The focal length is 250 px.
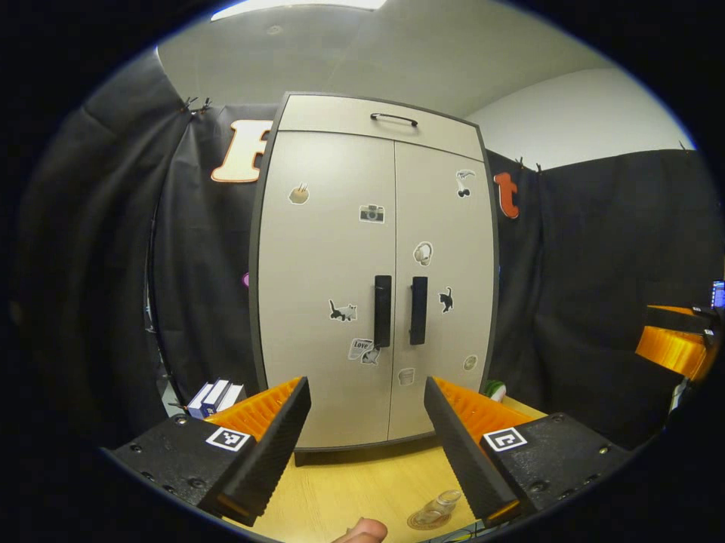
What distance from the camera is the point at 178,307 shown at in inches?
23.83

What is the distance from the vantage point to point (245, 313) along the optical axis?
69.7 cm

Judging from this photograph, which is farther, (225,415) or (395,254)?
(395,254)

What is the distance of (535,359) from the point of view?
0.85 metres

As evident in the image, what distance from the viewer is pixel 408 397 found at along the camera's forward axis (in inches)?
17.22

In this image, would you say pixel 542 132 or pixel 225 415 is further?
pixel 542 132

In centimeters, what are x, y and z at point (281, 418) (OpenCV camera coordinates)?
(-4.0, 8.1, 9.2)

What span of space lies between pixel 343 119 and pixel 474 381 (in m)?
0.73

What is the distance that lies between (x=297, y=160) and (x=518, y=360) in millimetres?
1190

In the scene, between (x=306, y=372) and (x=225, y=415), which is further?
(x=306, y=372)

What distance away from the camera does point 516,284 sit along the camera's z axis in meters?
0.86

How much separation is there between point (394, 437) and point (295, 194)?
62.6cm

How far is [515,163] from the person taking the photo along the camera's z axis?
89.3cm

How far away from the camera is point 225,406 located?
0.42 m

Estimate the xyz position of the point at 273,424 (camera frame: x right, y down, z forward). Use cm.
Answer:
(-4.2, 8.1, 8.6)

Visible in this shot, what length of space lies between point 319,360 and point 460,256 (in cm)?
35.6

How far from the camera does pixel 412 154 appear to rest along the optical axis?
1.464 feet

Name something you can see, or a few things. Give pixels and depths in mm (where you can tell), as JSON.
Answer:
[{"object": "wooden table", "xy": [348, 483]}, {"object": "drawer", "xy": [377, 123], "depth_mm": 436}, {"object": "coaster", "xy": [424, 518]}]
